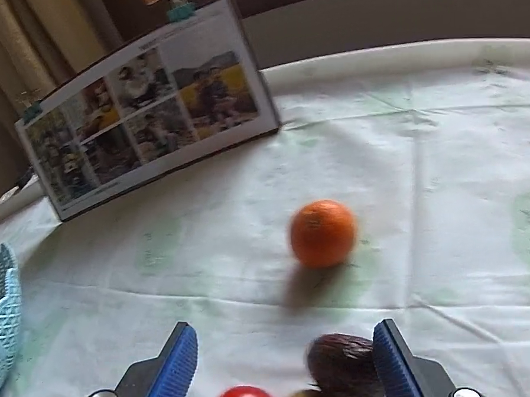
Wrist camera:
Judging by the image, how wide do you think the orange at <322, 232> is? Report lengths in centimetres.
3.6 centimeters

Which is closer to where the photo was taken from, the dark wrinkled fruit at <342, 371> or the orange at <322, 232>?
The dark wrinkled fruit

